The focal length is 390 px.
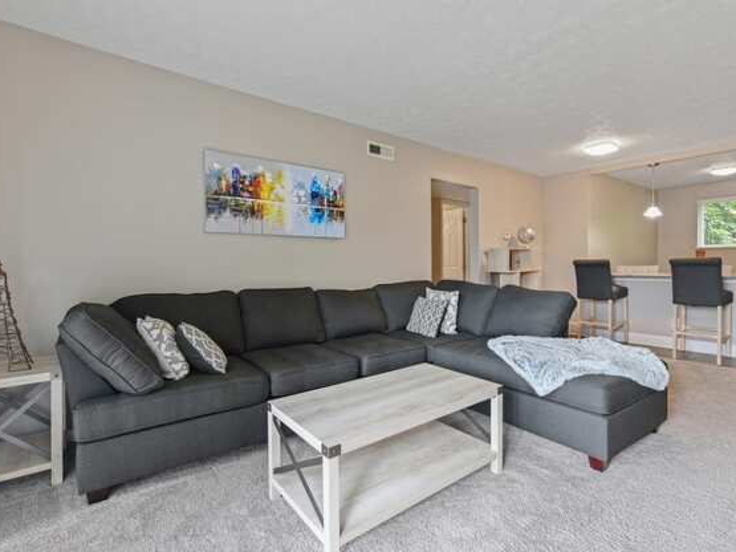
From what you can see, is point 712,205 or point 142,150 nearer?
point 142,150

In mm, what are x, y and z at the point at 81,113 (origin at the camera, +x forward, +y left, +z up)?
(2401, 1816, 1029)

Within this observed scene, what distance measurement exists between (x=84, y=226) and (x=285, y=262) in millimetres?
1449

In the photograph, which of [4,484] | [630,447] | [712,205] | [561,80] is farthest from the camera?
[712,205]

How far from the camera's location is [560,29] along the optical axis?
7.63ft

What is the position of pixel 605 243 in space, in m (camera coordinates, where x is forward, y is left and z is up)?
(6.06, -3.60, 0.49)

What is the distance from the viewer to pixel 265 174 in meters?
3.17

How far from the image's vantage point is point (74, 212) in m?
2.38

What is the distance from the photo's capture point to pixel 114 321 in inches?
74.5

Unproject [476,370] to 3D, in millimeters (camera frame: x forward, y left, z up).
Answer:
(2691, -739, -648)

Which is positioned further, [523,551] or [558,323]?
[558,323]

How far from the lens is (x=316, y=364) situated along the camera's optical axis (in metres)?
2.43

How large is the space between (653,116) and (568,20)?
6.73ft

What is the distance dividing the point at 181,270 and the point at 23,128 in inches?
47.7

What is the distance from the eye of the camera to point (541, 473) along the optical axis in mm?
2019

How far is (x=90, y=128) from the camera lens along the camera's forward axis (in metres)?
2.43

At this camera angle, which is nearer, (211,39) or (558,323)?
(211,39)

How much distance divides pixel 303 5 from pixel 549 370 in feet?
8.02

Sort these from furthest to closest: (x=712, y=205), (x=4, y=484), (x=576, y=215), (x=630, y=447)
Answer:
(x=712, y=205) → (x=576, y=215) → (x=630, y=447) → (x=4, y=484)

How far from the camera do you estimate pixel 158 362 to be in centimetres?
200

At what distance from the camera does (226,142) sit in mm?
2987

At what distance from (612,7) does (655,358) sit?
2044mm

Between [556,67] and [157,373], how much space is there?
316 cm
